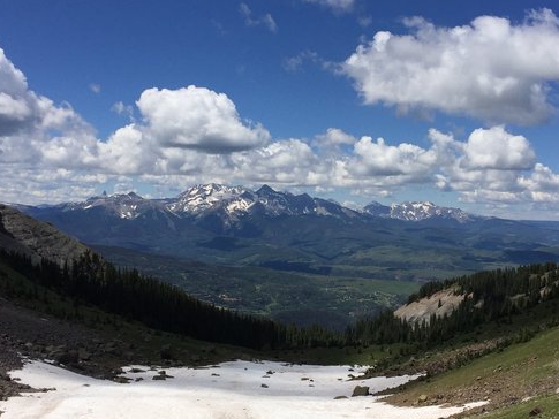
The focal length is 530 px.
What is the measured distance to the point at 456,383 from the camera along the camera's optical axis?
199 ft

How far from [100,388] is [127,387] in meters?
4.91

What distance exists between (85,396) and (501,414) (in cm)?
4734

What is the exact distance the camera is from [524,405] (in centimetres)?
3535

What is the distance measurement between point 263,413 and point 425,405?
689 inches

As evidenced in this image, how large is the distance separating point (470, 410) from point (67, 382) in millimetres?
52007

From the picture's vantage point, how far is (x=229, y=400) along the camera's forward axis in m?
66.1

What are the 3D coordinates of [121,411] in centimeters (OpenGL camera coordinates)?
(-1609, -2081, -5435)

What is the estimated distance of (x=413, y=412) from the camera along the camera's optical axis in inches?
2053

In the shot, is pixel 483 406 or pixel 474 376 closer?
pixel 483 406

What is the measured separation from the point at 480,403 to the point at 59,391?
157 ft

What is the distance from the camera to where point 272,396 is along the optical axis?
73.7m

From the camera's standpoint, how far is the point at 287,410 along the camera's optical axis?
59456 millimetres

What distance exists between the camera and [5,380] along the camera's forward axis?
205ft

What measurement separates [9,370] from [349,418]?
4471cm

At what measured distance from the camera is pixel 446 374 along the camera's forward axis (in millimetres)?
70360

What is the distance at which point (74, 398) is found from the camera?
59.9 metres

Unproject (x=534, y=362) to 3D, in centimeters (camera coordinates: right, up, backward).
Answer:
(2816, -1691, -5652)

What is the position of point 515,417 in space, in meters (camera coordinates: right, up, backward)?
(14.84, -13.08, -31.96)
